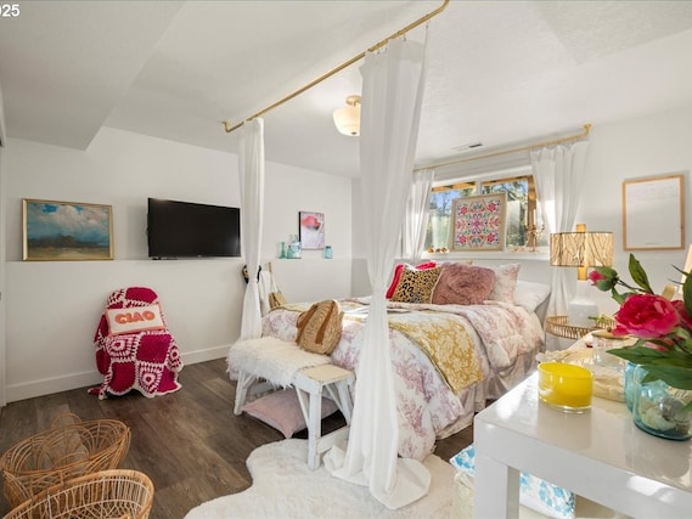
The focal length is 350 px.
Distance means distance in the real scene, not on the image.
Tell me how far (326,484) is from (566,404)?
1.37 meters

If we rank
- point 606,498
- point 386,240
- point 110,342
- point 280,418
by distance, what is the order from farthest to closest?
point 110,342 → point 280,418 → point 386,240 → point 606,498

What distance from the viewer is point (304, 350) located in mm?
2420

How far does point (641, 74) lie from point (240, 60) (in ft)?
8.58

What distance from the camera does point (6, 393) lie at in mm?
2834

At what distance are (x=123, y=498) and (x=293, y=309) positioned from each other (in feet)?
5.43

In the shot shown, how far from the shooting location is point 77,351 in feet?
10.4

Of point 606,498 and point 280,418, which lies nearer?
point 606,498

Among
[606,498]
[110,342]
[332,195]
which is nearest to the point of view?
[606,498]

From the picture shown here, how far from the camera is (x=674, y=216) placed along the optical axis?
2784 millimetres

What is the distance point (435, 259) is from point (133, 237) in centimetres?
337

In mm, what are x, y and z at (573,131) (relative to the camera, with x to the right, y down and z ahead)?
(2152, -1205, 3277)

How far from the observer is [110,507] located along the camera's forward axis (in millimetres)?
1508

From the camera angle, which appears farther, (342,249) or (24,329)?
(342,249)

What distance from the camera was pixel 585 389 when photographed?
89 centimetres

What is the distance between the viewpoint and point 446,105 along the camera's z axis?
9.08ft

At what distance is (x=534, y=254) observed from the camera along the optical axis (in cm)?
361

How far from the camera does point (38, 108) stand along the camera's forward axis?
7.78 feet

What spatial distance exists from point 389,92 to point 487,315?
6.19ft

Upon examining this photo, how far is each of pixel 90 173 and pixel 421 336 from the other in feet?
10.9

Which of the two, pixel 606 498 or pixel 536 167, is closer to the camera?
pixel 606 498

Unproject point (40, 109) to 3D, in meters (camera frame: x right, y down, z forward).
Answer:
(-2.04, -1.00, 2.39)

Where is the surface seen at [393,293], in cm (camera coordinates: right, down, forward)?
(47, 34, 345)
